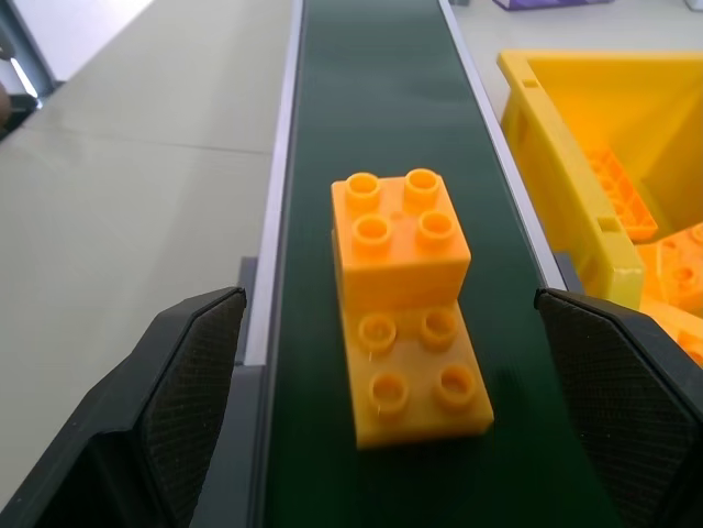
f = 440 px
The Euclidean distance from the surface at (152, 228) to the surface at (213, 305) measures 17.2 centimeters.
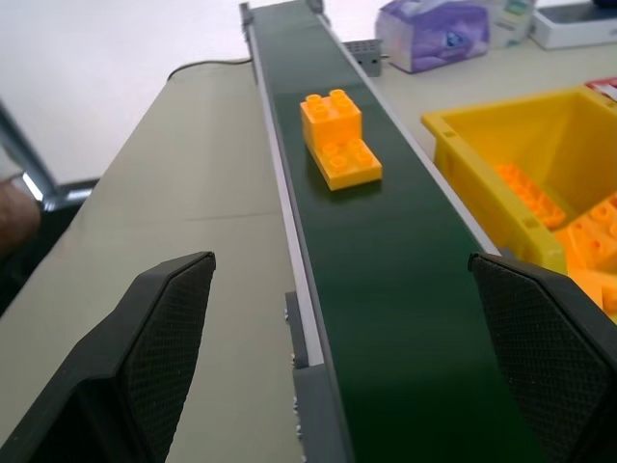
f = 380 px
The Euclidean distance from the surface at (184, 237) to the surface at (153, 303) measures 25.1 centimeters.
